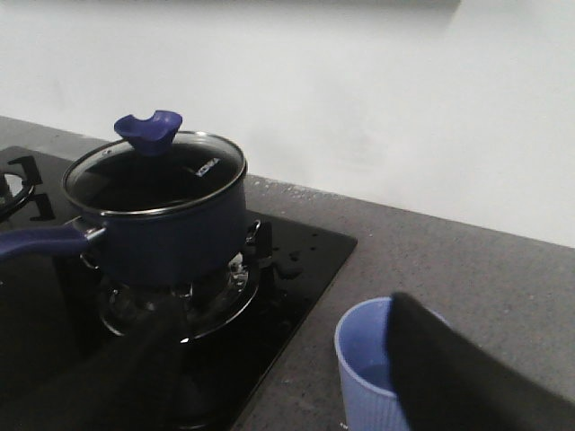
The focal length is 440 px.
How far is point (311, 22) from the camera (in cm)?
56.3
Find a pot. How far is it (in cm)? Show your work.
Position in the image: (192, 233)
Edge pixels: (114, 280), (145, 119)
Apparent span = sqrt((145 - 114)^2 + (280 - 119)^2) = 164 px
Actual span: about 15.4 cm
Distance from the camera = focal length * actual span / apparent span = 440 * 15.4 / 164 = 41.3 cm
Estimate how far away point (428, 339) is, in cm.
11.1
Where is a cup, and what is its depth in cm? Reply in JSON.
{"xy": [370, 399], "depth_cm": 28.1}
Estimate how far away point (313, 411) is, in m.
0.376
